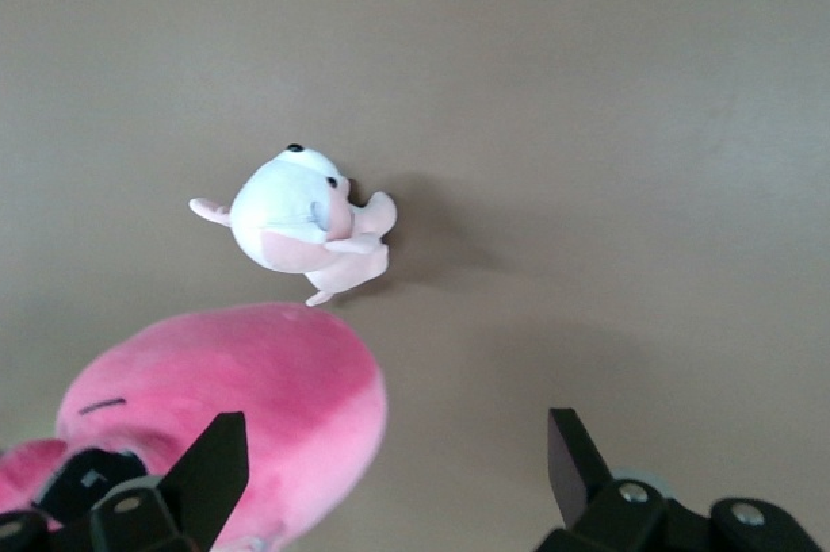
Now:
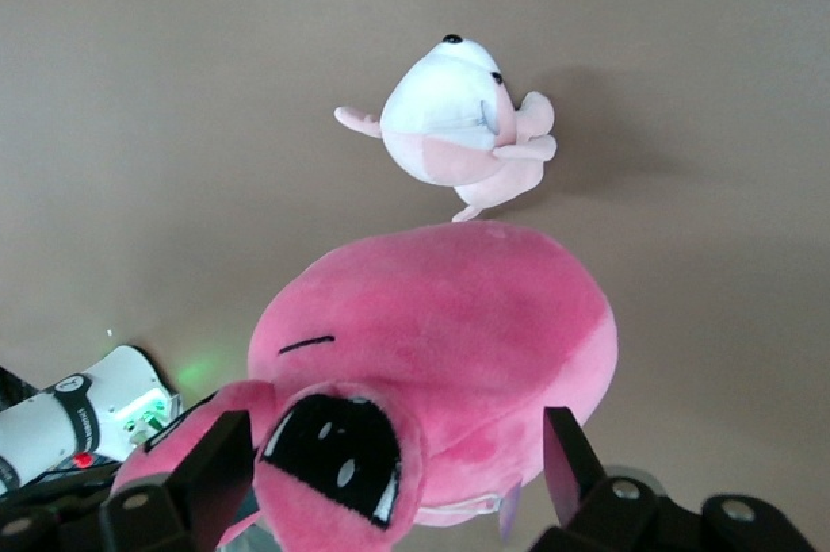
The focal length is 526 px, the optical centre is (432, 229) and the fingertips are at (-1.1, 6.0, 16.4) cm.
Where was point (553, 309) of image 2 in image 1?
[317, 379]
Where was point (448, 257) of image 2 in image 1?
[240, 334]
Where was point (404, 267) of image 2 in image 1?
[200, 341]
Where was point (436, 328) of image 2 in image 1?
[211, 393]
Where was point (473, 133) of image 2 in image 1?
[305, 228]
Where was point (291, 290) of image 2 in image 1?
[103, 359]
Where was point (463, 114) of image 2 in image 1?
[297, 212]
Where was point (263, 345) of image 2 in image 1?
[68, 407]
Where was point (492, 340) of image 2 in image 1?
[257, 404]
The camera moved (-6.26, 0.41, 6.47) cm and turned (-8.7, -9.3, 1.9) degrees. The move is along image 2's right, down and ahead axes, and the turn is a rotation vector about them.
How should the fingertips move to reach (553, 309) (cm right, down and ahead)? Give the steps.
Match in image 1: (317, 379)
Lens distortion: small
Without the rotation = (317, 379) rotated by (8.7, 9.3, -1.9) degrees = (410, 295)
Parallax in x = 410 − 553 = -143 px
Pixels from centre = 410 − 432 = -22 px
Depth = (focal length × move right − pixels from centre × move ahead) ÷ parallax = (526 × (-6.26) − (-22) × 6.47) ÷ (-143) = (-3292.76 − (-142.34)) ÷ (-143) = -3150.42 ÷ (-143) = 22.0 cm
Right of the camera = (x − centre x) × depth ÷ focal length = (553 − 432) × 22.0 ÷ 526 = 5.1 cm
Down from the camera = (y − centre y) × depth ÷ focal length = (309 − 229) × 22.0 ÷ 526 = 3.3 cm
Offset = (right, down, depth) − fingertips = (5.1, 3.3, 22.0) − (-1.1, 6.0, 16.4) = (6.2, -2.7, 5.6) cm
Between the fingers? no
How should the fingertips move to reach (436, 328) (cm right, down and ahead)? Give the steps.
Match in image 1: (211, 393)
Lens distortion: small
Without the rotation = (211, 393) rotated by (8.7, 9.3, -1.9) degrees = (315, 308)
Parallax in x = 315 − 436 = -121 px
Pixels from centre = 315 − 432 = -117 px
Depth = (focal length × move right − pixels from centre × move ahead) ÷ parallax = (526 × (-6.26) − (-117) × 6.47) ÷ (-121) = (-3292.76 − (-756.99)) ÷ (-121) = -2535.77 ÷ (-121) = 21.0 cm
Right of the camera = (x − centre x) × depth ÷ focal length = (436 − 432) × 21.0 ÷ 526 = 0.2 cm
Down from the camera = (y − centre y) × depth ÷ focal length = (328 − 229) × 21.0 ÷ 526 = 4.0 cm
Offset = (right, down, depth) − fingertips = (0.2, 4.0, 21.0) − (-1.1, 6.0, 16.4) = (1.3, -2.0, 4.6) cm
Between the fingers? no
